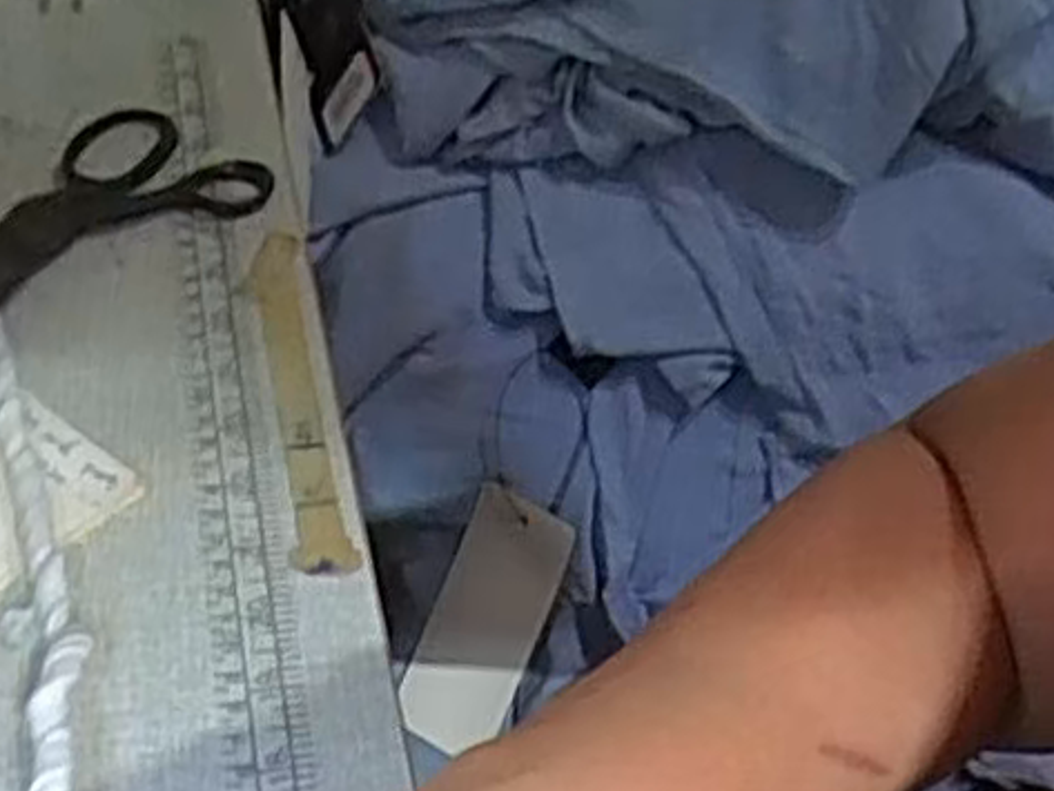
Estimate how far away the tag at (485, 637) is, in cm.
61.9
